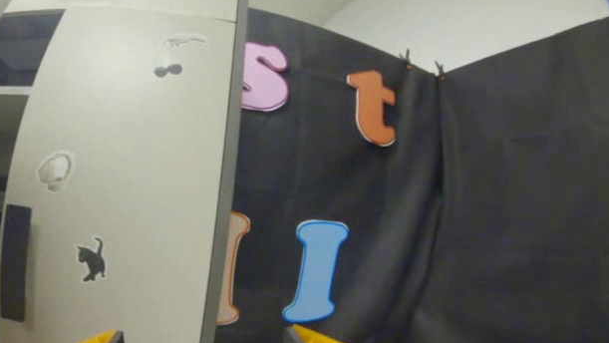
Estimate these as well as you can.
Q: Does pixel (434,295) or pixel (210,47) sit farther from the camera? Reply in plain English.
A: Between pixel (210,47) and pixel (434,295), the one that lies farther from the camera is pixel (434,295).
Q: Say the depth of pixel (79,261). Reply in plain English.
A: In camera coordinates, pixel (79,261) has a depth of 27.1cm.
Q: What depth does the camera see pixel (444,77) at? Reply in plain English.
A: Pixel (444,77) lies at roughly 104.9cm from the camera.
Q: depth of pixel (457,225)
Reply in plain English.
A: Judging by eye, pixel (457,225) is 86.6cm from the camera.
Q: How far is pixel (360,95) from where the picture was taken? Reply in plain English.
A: The estimated depth of pixel (360,95) from the camera is 91.6cm.
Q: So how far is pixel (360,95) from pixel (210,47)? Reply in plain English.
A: The actual distance between pixel (360,95) and pixel (210,47) is close to 59.6cm.
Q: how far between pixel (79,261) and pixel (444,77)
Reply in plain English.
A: The vector from pixel (79,261) to pixel (444,77) has a length of 119.9cm.
